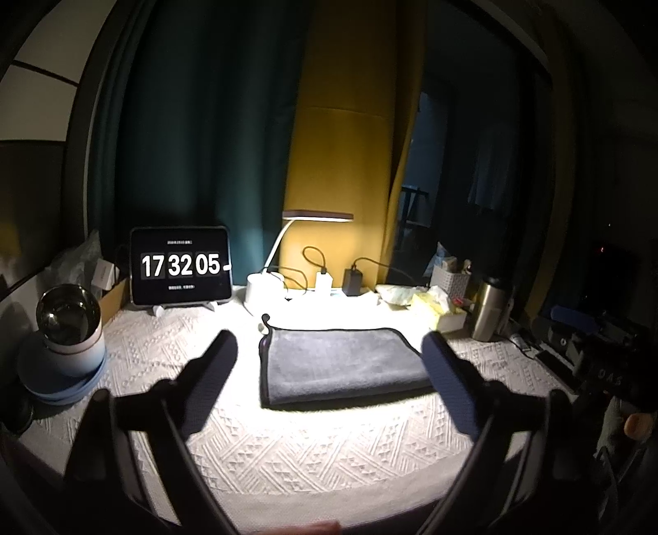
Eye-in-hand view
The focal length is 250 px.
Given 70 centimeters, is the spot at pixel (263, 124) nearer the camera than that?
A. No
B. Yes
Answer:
B. Yes
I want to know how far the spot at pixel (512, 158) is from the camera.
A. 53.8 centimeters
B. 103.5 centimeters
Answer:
B. 103.5 centimeters
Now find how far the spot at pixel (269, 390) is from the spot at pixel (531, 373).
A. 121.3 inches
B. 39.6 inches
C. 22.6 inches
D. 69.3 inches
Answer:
C. 22.6 inches
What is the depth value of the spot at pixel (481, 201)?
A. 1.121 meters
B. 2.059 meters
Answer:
A. 1.121 meters
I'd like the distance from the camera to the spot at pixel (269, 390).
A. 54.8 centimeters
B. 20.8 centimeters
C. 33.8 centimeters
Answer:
C. 33.8 centimeters
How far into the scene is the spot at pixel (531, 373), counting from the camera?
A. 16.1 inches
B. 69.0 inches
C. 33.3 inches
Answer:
A. 16.1 inches
